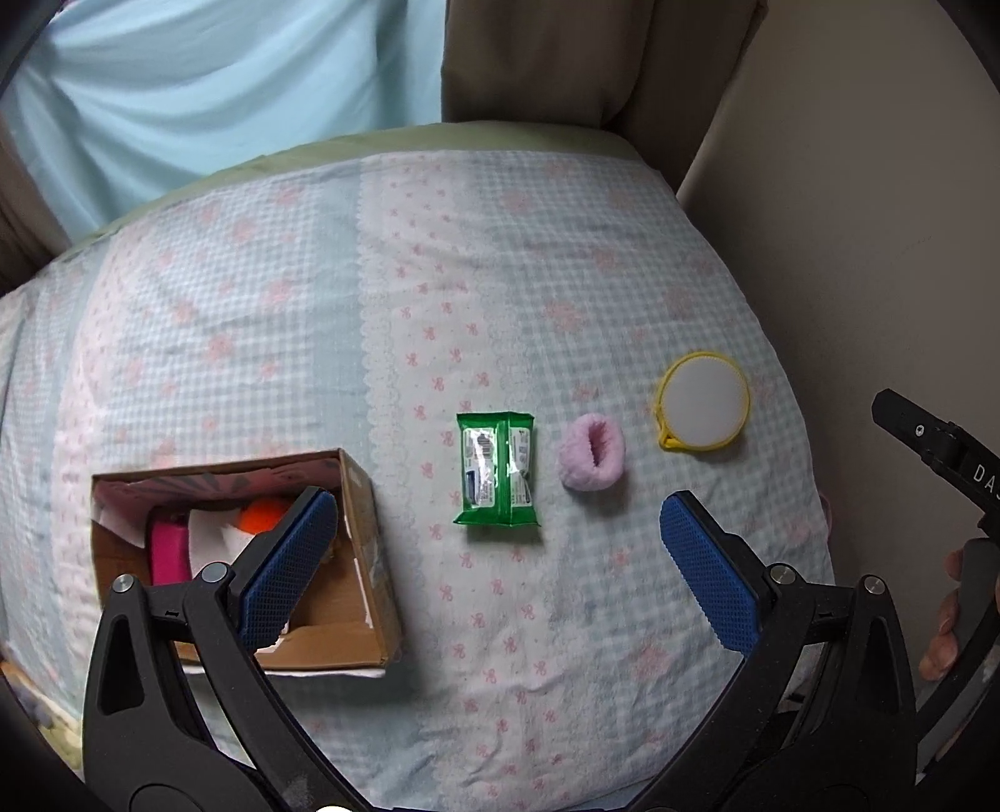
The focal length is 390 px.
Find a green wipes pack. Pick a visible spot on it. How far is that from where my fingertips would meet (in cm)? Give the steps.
Where the fingertips would meet: at (500, 482), depth ≈ 13.1 cm
Green wipes pack: at (497, 469), depth ≈ 34.9 cm
Ahead = object depth - fingertip depth = 34.9 - 13.1 = 21.8 cm
Right of the fingertips ≈ -0.3 cm
Down from the fingertips ≈ 4.5 cm
Straight-line distance = √(ahead² + right² + down²) = √(21.8² + (-0.3)² + 4.5²) = 22.3 cm
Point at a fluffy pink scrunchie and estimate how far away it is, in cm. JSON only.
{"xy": [591, 460], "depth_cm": 33.8}
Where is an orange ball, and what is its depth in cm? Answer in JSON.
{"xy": [266, 516], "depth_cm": 27.7}
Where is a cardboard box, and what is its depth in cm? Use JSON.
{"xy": [369, 550], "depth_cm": 26.6}
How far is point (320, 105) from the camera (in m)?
0.672
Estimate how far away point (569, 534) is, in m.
0.355
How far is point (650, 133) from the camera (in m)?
0.669
